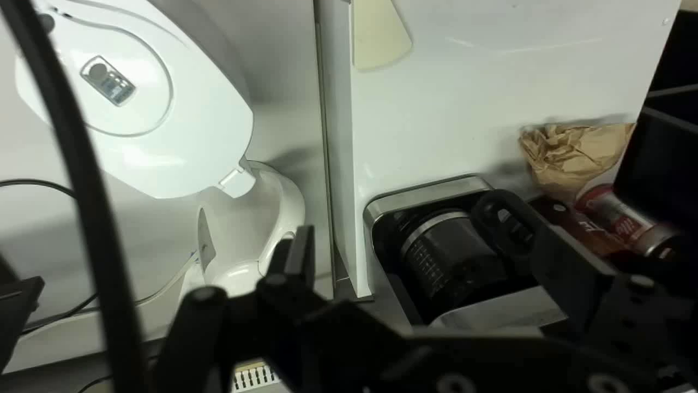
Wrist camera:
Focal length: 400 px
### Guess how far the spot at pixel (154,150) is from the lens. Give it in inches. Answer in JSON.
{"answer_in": 14.4}

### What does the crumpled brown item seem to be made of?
It seems to be made of brown paper.

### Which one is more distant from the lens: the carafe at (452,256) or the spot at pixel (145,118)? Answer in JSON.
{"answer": "carafe at (452,256)"}

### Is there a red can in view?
Yes, on the right side.

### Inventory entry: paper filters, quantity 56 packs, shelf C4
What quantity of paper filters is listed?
56 packs

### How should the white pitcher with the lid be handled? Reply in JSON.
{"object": "white lidded pitcher", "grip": "by the handle", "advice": "keep it upright and move slowly in case it holds water"}

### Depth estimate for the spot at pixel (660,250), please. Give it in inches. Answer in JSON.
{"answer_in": 24.6}

